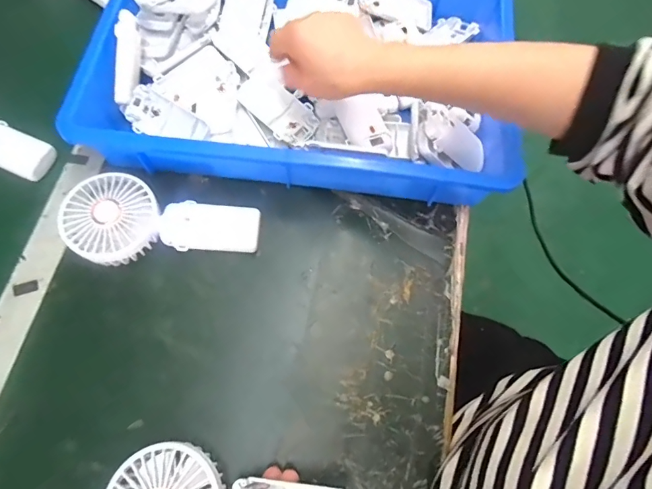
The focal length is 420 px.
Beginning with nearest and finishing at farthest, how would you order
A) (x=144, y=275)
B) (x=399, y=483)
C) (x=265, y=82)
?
(x=399, y=483) < (x=144, y=275) < (x=265, y=82)

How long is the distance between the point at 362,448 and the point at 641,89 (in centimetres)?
34.0

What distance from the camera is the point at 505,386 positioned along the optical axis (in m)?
0.416

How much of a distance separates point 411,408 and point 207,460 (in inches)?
6.98

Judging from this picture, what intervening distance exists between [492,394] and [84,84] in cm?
49.4

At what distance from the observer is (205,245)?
0.409 m

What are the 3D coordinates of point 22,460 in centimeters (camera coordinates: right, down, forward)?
(-24.9, 17.7, 35.1)

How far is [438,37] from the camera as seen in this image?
0.501 m

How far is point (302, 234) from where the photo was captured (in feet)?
1.416

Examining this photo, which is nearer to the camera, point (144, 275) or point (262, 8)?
point (144, 275)

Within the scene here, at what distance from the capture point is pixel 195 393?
15.01 inches

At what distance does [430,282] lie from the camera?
420 mm

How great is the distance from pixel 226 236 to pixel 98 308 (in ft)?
0.439

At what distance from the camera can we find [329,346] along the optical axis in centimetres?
40.0

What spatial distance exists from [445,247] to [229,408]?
257 mm

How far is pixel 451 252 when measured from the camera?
0.431m

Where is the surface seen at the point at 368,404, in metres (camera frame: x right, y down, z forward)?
(0.038, 0.143, 0.385)

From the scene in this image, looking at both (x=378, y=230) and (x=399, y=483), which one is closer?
(x=399, y=483)

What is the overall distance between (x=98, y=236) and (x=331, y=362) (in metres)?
0.246

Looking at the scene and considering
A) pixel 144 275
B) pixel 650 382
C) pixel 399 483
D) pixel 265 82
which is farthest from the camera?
pixel 265 82

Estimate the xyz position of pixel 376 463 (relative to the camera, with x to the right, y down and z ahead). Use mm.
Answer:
(43, 188, 371)

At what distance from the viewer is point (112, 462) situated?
1.194 ft
